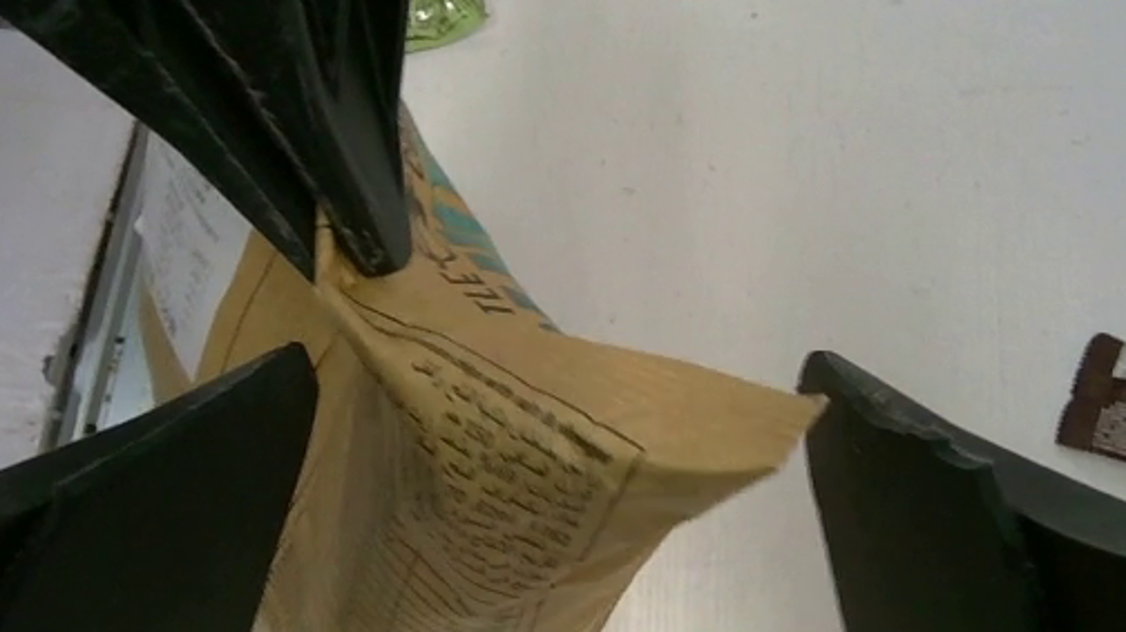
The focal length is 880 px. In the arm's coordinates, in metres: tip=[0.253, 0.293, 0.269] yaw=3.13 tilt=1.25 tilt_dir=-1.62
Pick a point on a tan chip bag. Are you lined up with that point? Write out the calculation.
Tan chip bag: pixel (506, 463)
Spot straight below the gripper: (555, 371)
Error right in the picture ~ -0.008 m
Error up in the picture ~ -0.019 m
Picture right, in the arm's axes = (cos(yaw), sin(yaw)) = (cos(3.13), sin(3.13)) = (-1.000, 0.012)
Picture up, in the arm's axes = (-sin(yaw), cos(yaw)) = (-0.012, -1.000)
Move = error right * picture right + error up * picture up = -0.008 * (-1.000, 0.012) + (-0.019) * (-0.012, -1.000) = (0.008, 0.019) m
New position = tip + move = (0.253, 0.293) + (0.008, 0.019) = (0.261, 0.312) m
Distance to move = sqrt(0.008**2 + 0.019**2) = 0.021 m
Lined up (within 0.02 m)? 0.021 >= 0.02, so no
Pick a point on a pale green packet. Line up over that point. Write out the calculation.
Pale green packet: pixel (445, 5)
Spot straight below the gripper: (555, 371)
Error right in the picture ~ -0.048 m
Error up in the picture ~ 0.250 m
Picture right, in the arm's axes = (cos(yaw), sin(yaw)) = (cos(3.13), sin(3.13)) = (-1.000, 0.012)
Picture up, in the arm's axes = (-sin(yaw), cos(yaw)) = (-0.012, -1.000)
Move = error right * picture right + error up * picture up = -0.048 * (-1.000, 0.012) + 0.250 * (-0.012, -1.000) = (0.045, -0.251) m
New position = tip + move = (0.253, 0.293) + (0.045, -0.251) = (0.298, 0.042) m
Distance to move = sqrt(0.045**2 + (-0.251)**2) = 0.255 m
Lined up before the move (within 0.02 m)? 0.255 >= 0.02, so no
